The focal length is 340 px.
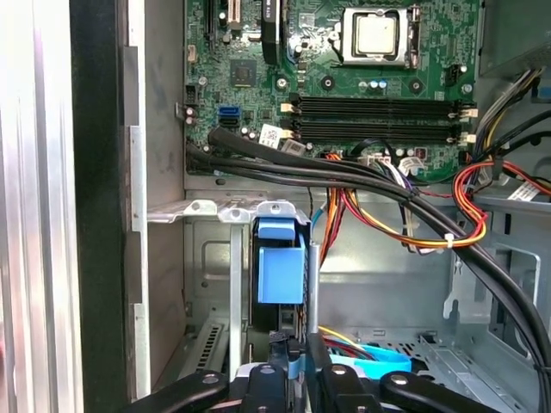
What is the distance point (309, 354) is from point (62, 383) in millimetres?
320

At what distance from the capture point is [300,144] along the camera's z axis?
0.23 metres

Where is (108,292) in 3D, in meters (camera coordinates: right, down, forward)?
(-0.069, 0.034, 0.140)

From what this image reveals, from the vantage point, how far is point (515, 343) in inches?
9.81

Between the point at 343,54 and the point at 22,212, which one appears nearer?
the point at 343,54

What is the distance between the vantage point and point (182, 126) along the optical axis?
287 mm

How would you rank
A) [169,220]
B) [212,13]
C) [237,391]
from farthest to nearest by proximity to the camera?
[212,13], [169,220], [237,391]

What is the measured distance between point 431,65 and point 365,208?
0.440ft

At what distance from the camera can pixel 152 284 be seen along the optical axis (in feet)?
0.73

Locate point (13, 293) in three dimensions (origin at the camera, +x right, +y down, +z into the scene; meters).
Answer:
(-0.249, 0.079, 0.319)

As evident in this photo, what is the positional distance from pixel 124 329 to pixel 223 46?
0.770 ft

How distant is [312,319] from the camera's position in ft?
0.56

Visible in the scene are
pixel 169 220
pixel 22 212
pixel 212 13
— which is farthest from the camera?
pixel 22 212

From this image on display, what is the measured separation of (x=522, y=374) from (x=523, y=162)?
182mm

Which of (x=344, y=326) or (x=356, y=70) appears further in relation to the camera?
(x=344, y=326)

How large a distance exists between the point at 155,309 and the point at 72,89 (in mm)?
143

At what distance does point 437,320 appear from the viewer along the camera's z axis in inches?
12.77

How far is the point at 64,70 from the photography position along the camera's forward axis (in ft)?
0.98

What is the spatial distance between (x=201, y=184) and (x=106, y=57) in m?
0.17

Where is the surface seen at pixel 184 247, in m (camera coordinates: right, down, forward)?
(-0.083, 0.034, 0.311)

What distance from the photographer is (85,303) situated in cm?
14.0

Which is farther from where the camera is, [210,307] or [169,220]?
[210,307]

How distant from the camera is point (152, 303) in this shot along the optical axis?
216 millimetres
